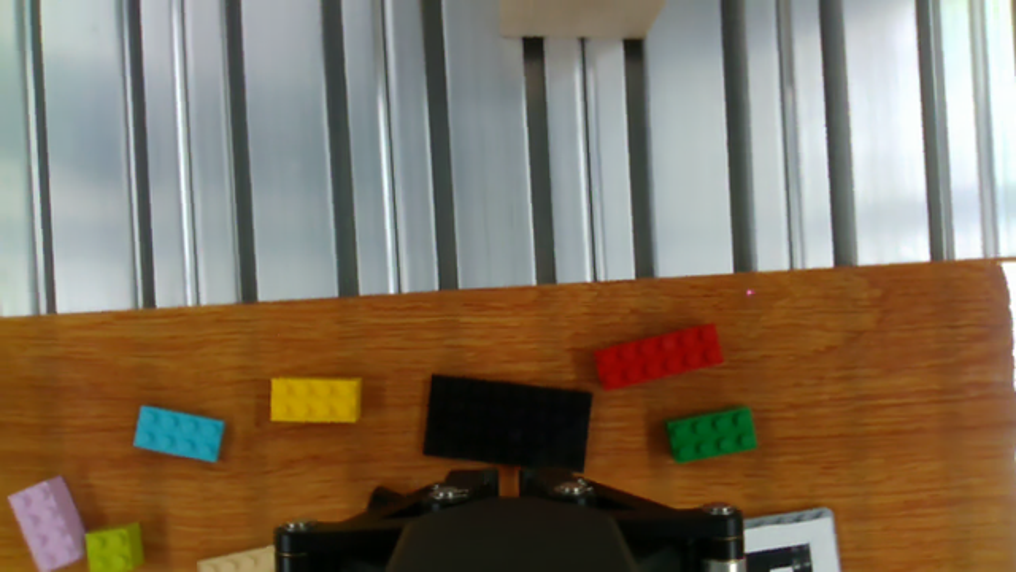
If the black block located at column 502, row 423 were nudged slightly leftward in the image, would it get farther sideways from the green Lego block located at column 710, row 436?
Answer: yes
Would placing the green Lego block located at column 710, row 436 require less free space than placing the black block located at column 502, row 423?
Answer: yes
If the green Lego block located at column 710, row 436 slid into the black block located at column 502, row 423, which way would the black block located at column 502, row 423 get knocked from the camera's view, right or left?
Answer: left
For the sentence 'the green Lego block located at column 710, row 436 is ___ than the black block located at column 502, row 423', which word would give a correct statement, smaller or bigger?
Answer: smaller
